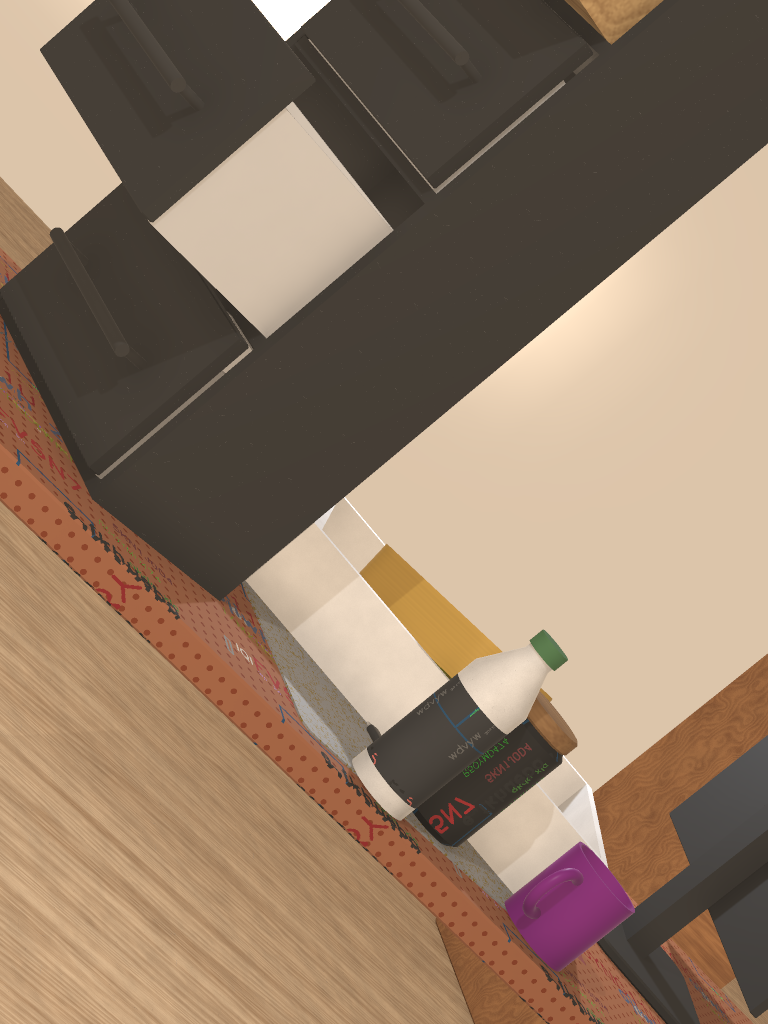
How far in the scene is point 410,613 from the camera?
1.804m

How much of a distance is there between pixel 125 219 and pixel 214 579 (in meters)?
0.288

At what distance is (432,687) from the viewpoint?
1733 millimetres

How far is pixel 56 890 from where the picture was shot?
266.8 centimetres

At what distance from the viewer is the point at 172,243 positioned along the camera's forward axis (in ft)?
4.602

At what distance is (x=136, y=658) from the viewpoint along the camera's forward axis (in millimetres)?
3725

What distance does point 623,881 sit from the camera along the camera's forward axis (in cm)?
391.6

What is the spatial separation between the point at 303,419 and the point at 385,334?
0.087 meters

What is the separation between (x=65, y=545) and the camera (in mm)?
1420

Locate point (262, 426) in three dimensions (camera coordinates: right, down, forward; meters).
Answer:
(-0.088, -0.062, 1.511)

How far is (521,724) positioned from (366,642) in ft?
0.557

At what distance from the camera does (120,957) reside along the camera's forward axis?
2.691m

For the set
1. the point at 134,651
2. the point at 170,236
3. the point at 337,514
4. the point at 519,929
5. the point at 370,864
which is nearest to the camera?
the point at 170,236

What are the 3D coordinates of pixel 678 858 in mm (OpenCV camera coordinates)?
(544, 640, 3860)

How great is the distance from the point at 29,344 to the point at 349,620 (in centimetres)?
35.1

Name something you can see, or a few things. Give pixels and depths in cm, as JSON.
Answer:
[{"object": "mug", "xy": [569, 907], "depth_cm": 166.0}]

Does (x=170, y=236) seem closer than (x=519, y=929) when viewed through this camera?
Yes

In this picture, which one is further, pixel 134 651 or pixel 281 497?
pixel 134 651
